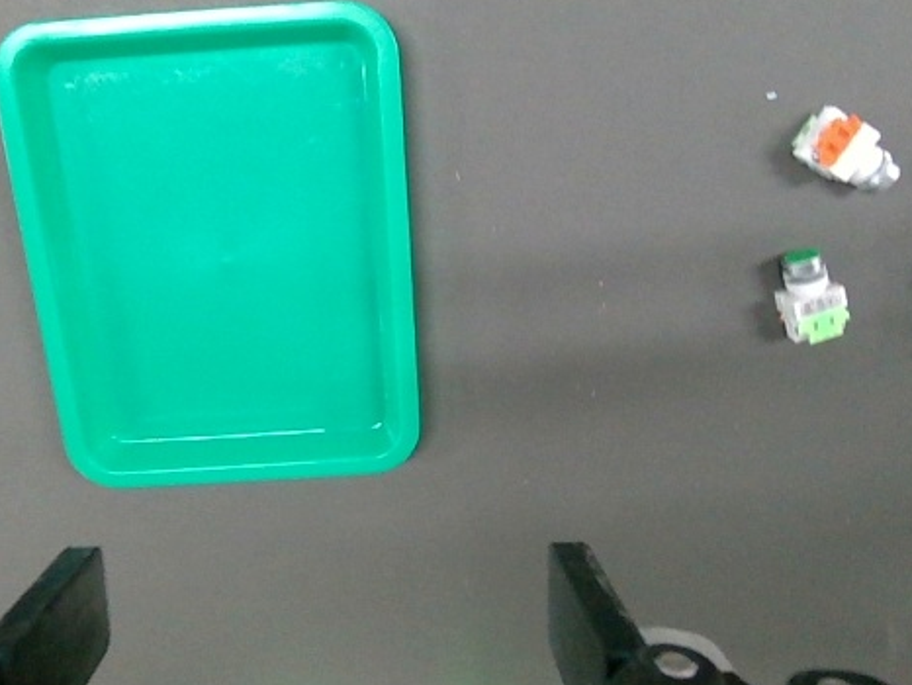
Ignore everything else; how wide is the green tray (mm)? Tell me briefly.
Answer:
Measured across, the green tray comes to 260 mm.
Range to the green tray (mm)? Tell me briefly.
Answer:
The green tray appears at a camera distance of 529 mm.
